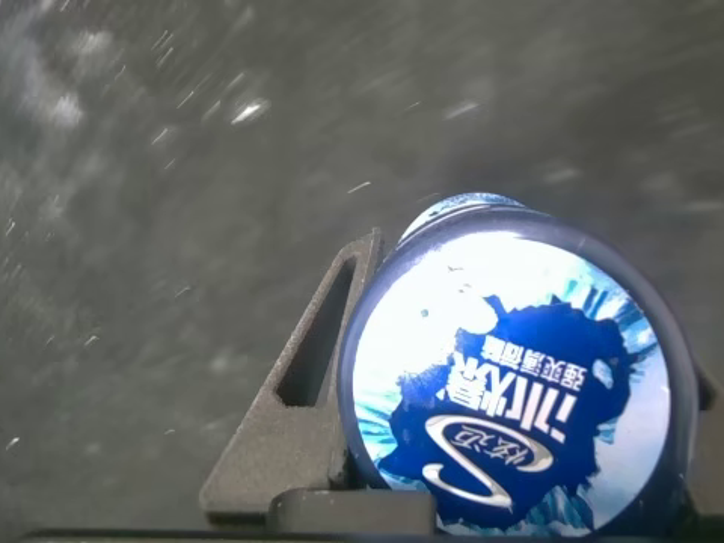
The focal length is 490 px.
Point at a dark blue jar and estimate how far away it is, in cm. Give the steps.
Pixel: (519, 394)
Edges: (341, 364), (691, 364)
Apparent span = 691 - 341 = 350 px
Physical span: about 4.7 cm
Distance from the camera = focal length * physical span / apparent span = 490 * 4.7 / 350 = 6.6 cm
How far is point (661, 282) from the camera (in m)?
0.160
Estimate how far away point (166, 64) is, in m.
0.149
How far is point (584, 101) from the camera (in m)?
0.148
